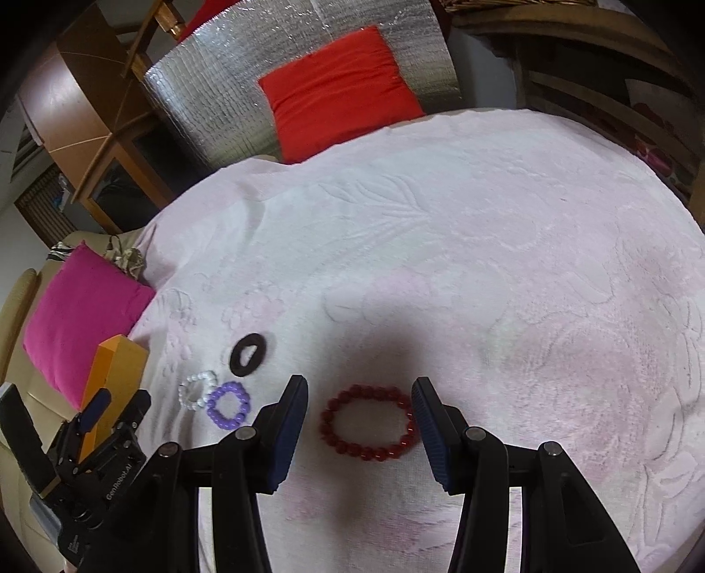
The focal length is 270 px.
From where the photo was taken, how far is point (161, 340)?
352mm

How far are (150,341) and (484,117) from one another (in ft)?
2.39

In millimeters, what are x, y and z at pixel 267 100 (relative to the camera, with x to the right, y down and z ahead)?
(-303, -715, 681)

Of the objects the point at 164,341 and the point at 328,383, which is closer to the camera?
the point at 328,383

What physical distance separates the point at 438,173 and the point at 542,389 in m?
0.28

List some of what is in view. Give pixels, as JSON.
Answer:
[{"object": "white bracelet", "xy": [197, 389]}, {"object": "red bracelet", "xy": [368, 421]}]

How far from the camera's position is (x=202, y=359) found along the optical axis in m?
0.29

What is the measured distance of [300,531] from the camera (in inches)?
5.58

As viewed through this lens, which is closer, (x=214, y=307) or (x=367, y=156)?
(x=214, y=307)

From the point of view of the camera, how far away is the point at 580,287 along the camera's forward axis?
161 mm

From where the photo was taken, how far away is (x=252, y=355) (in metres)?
0.25

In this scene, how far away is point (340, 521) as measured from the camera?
0.457 feet

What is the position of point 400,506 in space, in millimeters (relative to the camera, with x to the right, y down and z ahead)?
(27, 120, 133)

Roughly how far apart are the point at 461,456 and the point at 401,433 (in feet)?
0.34

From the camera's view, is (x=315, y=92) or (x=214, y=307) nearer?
(x=214, y=307)

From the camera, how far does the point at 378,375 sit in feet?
0.62

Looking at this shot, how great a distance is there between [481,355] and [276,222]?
0.35 metres

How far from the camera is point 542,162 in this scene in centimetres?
24.9
